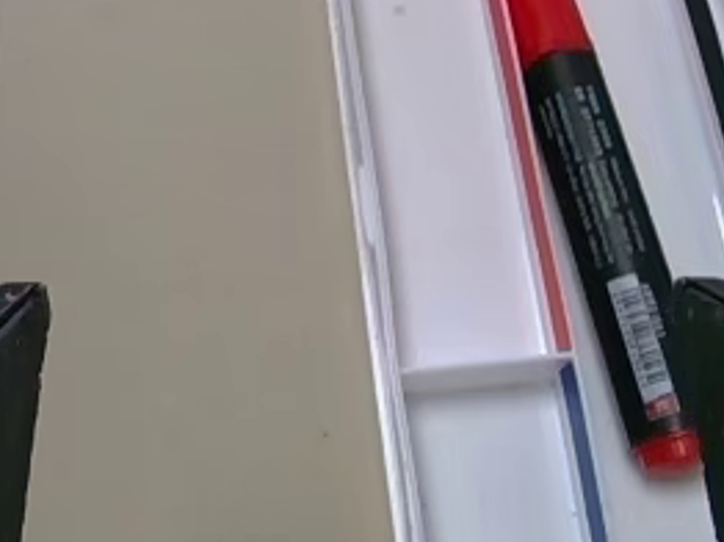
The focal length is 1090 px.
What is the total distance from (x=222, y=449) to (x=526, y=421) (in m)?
0.063

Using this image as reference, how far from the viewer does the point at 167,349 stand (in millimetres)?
232

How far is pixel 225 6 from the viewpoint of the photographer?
0.264 metres

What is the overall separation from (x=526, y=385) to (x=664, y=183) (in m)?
0.057

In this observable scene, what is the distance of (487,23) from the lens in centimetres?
26.3

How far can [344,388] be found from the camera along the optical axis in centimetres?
23.2

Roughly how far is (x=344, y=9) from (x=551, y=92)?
5.2cm

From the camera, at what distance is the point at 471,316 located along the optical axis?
23.5cm

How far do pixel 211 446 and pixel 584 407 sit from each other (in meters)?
0.076

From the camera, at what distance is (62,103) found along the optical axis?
25.2 cm

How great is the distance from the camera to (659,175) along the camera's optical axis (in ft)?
0.811

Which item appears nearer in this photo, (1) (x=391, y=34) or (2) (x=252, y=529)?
(2) (x=252, y=529)

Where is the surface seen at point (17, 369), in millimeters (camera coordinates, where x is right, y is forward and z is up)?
(-34, 107, -10)

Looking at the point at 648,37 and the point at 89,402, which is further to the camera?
the point at 648,37

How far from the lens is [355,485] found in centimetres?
22.4

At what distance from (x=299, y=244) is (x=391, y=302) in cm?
2.6

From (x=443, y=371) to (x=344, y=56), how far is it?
8.0cm

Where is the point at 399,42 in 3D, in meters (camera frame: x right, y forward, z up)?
(0.009, 0.260, 0.054)

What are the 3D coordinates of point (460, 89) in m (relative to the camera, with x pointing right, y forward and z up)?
(0.022, 0.256, 0.042)

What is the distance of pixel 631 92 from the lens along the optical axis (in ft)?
0.836
